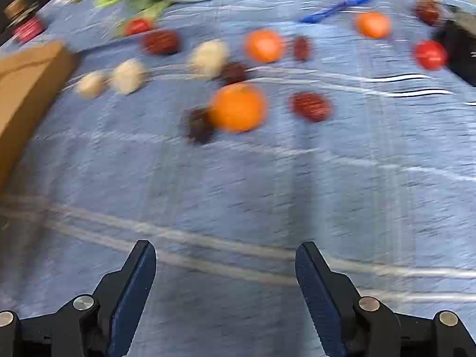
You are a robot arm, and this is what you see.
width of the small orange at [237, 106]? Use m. about 0.041 meters
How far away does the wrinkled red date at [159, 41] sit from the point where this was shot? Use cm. about 26.2 centimeters
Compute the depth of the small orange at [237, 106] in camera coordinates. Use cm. about 18.9 centimeters
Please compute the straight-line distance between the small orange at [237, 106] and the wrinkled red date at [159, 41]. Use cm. about 13.5 centimeters
